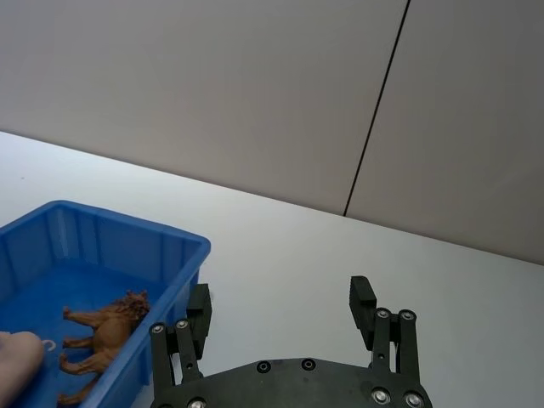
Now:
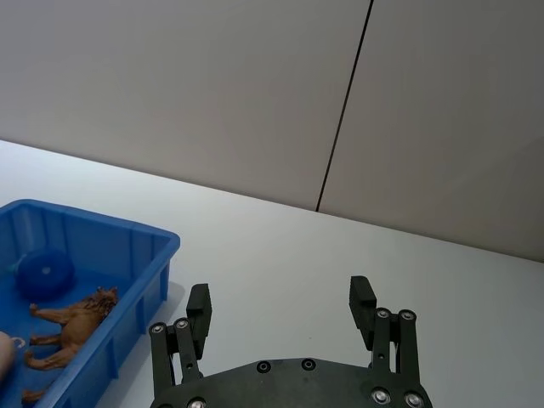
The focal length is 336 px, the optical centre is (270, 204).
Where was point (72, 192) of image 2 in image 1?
[102, 193]
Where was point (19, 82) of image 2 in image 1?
[54, 85]
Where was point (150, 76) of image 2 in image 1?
[179, 79]
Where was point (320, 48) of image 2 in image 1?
[353, 49]
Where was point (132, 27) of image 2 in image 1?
[162, 30]
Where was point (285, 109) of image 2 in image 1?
[314, 111]
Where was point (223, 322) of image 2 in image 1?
[253, 330]
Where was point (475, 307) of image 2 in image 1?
[516, 322]
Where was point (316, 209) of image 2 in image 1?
[344, 214]
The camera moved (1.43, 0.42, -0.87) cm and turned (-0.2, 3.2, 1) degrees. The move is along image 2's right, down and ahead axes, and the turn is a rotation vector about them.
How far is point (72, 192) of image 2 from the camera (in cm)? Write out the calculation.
Same point in image 1: (102, 193)
Lens distortion: small
Corrected for the turn = (102, 193) rotated by (0.2, -3.2, -1) degrees = (78, 195)
Parallax in x = 78 - 72 = 6 px, too small to triangulate
Depth by eye ≈ 50.8 cm
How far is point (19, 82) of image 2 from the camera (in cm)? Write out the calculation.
Same point in image 1: (54, 85)
Lens distortion: small
Corrected for the turn = (54, 85) rotated by (0.2, -3.2, -1) degrees = (24, 83)
Parallax in x = 24 - 19 = 5 px, too small to triangulate
Depth by eye ≈ 58.4 cm
